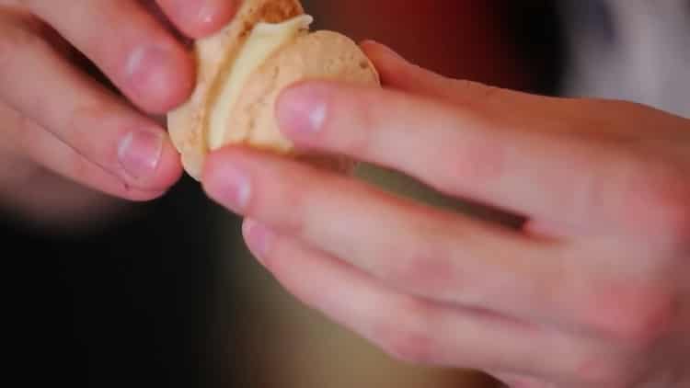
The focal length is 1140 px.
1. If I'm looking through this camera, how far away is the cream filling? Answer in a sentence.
That's 0.263 meters.
